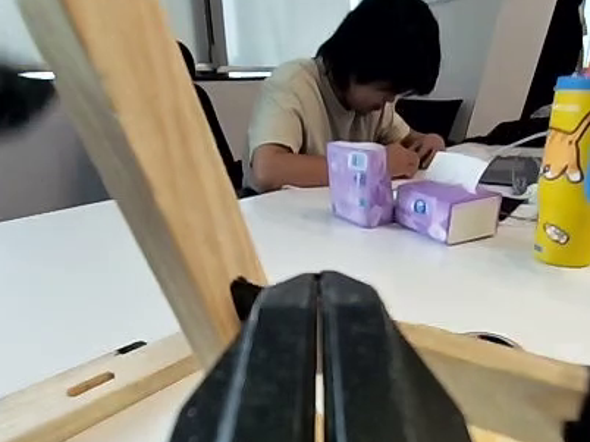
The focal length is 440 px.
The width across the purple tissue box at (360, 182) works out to 99mm.
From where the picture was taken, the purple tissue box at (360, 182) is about 668mm away.
